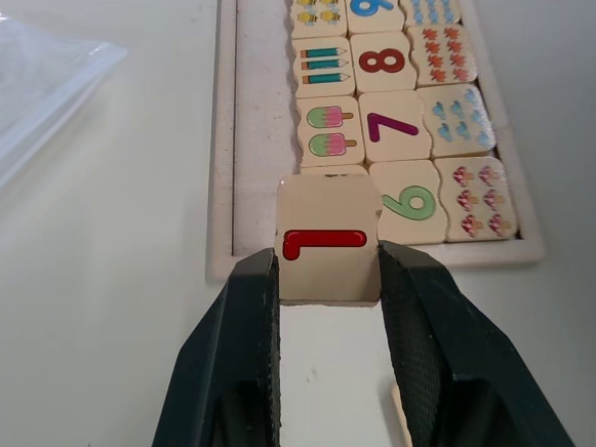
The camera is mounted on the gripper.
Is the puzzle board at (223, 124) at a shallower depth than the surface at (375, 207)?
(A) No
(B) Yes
A
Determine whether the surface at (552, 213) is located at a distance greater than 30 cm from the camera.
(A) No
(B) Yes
A
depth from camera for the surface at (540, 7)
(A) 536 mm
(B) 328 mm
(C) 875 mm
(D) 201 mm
D
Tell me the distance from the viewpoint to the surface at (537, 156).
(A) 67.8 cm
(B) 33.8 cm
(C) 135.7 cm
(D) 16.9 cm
D
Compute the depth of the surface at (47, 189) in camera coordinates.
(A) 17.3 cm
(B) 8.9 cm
A
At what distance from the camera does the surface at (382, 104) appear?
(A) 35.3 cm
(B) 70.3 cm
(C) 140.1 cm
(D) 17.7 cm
D
